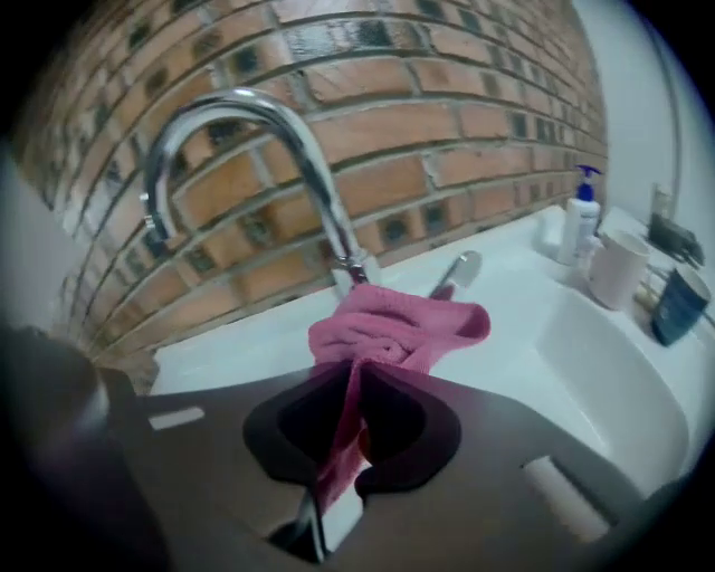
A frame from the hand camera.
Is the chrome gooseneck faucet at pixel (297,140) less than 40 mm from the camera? No
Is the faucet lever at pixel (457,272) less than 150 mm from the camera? No
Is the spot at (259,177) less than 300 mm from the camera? Yes
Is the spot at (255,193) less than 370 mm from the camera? Yes
